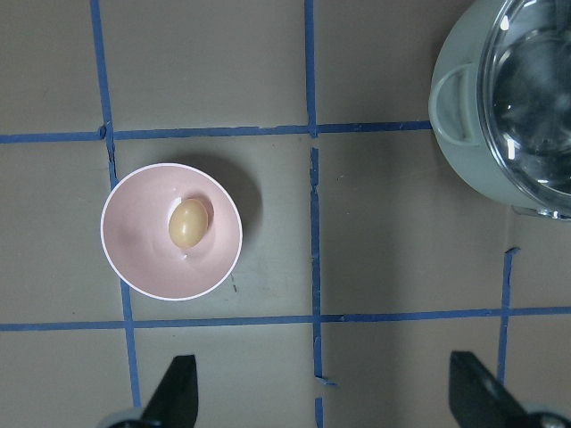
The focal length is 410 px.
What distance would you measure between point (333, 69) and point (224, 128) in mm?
134

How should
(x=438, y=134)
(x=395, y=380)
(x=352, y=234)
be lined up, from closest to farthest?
(x=438, y=134), (x=352, y=234), (x=395, y=380)

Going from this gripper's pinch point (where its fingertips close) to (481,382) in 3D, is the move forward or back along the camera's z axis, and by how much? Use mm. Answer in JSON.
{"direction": "back", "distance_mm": 38}

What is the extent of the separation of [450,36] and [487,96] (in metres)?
0.088

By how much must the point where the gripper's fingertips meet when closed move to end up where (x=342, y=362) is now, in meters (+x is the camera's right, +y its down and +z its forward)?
(0.054, 0.129, 0.356)

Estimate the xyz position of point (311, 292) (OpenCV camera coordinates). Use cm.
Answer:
(2.7, 9.5, 49.6)

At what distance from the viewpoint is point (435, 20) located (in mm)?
432

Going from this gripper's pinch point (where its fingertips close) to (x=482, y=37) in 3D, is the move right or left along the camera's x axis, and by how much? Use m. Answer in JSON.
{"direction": "right", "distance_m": 0.142}

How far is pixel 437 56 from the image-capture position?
1.439 feet

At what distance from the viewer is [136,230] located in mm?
461

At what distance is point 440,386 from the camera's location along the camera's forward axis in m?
0.526

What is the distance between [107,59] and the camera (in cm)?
43.6

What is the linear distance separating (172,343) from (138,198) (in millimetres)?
187

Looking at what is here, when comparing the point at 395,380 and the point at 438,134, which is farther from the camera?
the point at 395,380

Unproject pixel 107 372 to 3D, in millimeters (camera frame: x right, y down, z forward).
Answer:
(-227, 199, 515)

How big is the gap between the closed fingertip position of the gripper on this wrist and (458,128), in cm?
29.5

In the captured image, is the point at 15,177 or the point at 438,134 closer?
the point at 438,134

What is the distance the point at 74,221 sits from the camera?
473 millimetres

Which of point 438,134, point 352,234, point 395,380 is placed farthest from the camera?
point 395,380

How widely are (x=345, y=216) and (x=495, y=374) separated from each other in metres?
0.285

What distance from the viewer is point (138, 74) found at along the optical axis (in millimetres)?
440

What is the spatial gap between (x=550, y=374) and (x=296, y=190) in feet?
1.325

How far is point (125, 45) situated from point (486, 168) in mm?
383

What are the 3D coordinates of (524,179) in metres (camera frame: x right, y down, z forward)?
(0.201, -0.029, 0.353)

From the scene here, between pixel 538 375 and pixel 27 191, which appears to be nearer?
pixel 27 191

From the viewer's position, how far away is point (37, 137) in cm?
45.2

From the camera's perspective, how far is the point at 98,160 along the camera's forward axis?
18.06 inches
